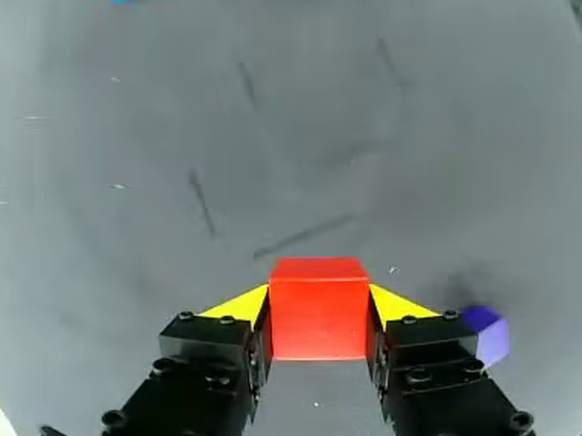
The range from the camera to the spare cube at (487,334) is 15.0 centimeters.
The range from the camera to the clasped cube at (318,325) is 10.2 centimeters.
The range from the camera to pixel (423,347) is 6.8 centimeters.
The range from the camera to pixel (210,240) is 17.8 centimeters.
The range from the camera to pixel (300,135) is 17.2 centimeters.
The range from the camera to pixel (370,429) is 18.9 centimeters.
